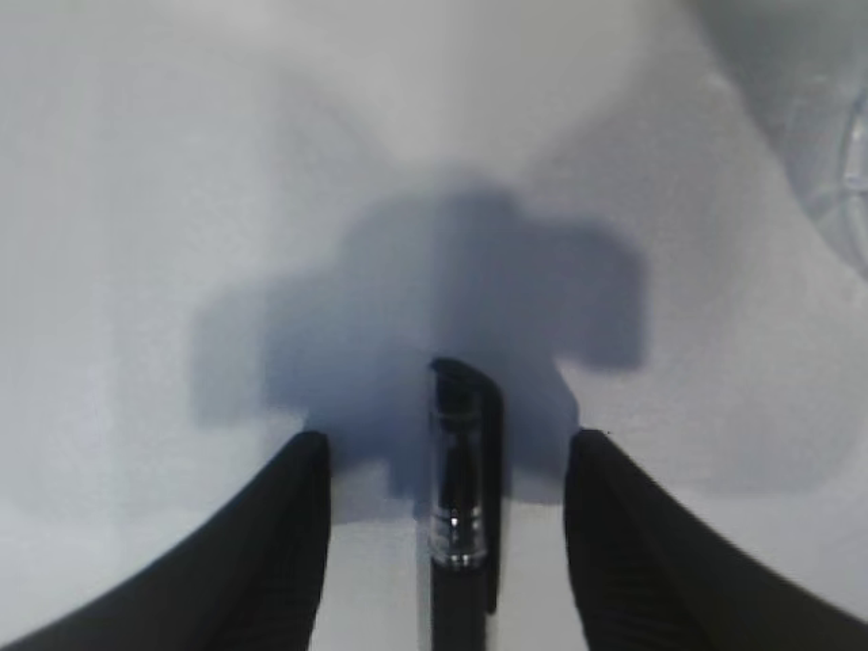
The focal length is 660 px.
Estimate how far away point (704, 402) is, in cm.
12.3
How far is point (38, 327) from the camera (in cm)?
11.1
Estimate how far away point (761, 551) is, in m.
0.13
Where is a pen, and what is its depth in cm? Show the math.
Position in the image: (465, 403)
Endpoints: (431, 504), (499, 504)
Size in pixels = 499 − 431 = 68 px
Real size ≈ 1.2 cm
Distance from the camera = focal length × real size / size in pixels = 660 × 1.2 / 68 = 11.6 cm
